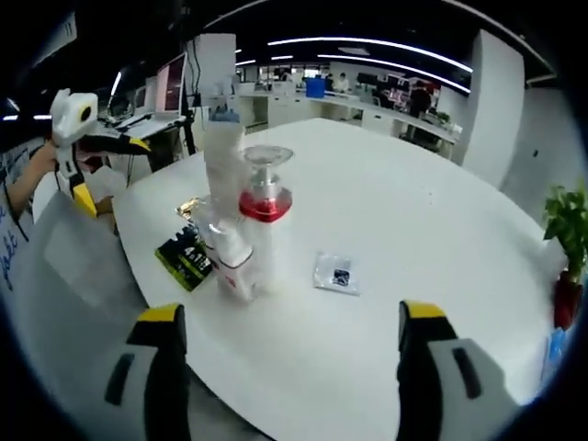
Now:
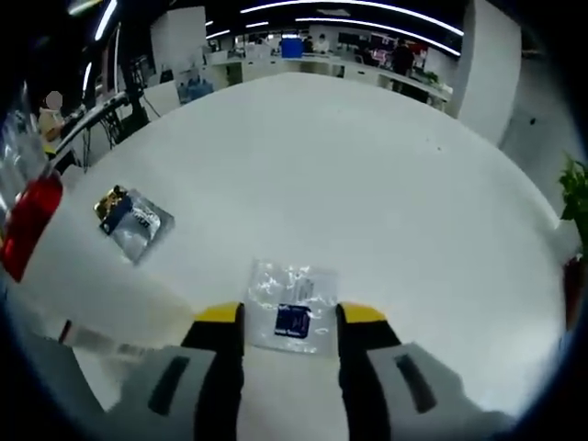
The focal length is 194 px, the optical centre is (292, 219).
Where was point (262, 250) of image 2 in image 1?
[321, 246]
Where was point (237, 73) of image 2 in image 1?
[262, 107]
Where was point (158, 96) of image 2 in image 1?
hidden
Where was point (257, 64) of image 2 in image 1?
[283, 101]
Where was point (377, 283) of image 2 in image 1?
[381, 265]
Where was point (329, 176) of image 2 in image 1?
[354, 211]
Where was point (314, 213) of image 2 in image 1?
[347, 230]
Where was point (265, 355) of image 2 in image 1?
[326, 294]
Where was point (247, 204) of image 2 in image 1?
[309, 222]
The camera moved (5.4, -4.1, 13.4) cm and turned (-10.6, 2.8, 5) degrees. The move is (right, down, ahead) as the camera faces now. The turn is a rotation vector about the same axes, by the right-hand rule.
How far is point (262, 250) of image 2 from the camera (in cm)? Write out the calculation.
Match in image 1: (321, 246)
Lens distortion: small
Without the rotation = (321, 246) rotated by (10.6, -2.8, -5) degrees = (312, 208)
Shift in x = 312 - 262 = 50 px
Pixels from centre = 312 - 292 = 20 px
Depth = (focal length × move right - pixels from centre × move ahead) / shift = (194 × 5.4 - 20 × 13.4) / 50 = (1047.6 - 268) / 50 = 779.6 / 50 = 15.6 cm
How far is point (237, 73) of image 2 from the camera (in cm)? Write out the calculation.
Match in image 1: (262, 107)
Lens distortion: too large to triangulate
Depth ≈ 266.8 cm
